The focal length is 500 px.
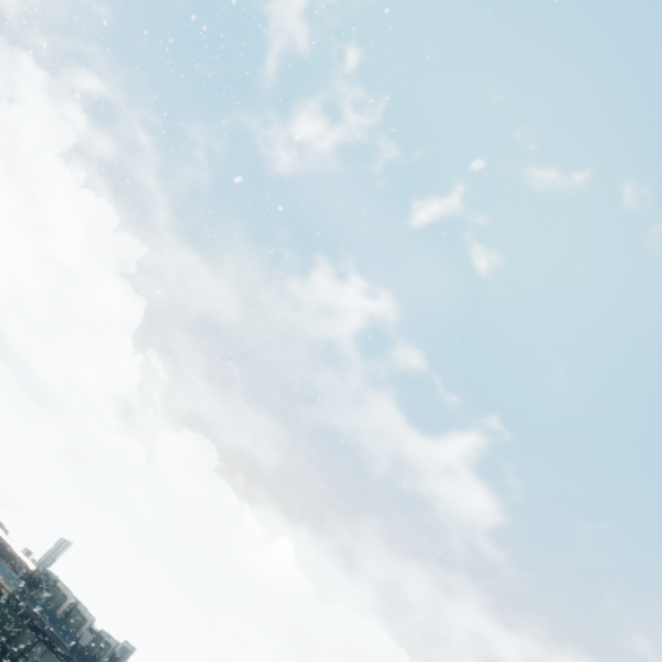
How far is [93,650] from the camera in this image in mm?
31502

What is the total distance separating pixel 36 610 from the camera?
27791 mm

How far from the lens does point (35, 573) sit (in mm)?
30761

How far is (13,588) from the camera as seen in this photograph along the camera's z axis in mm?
27996

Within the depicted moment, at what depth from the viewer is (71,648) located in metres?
29.3
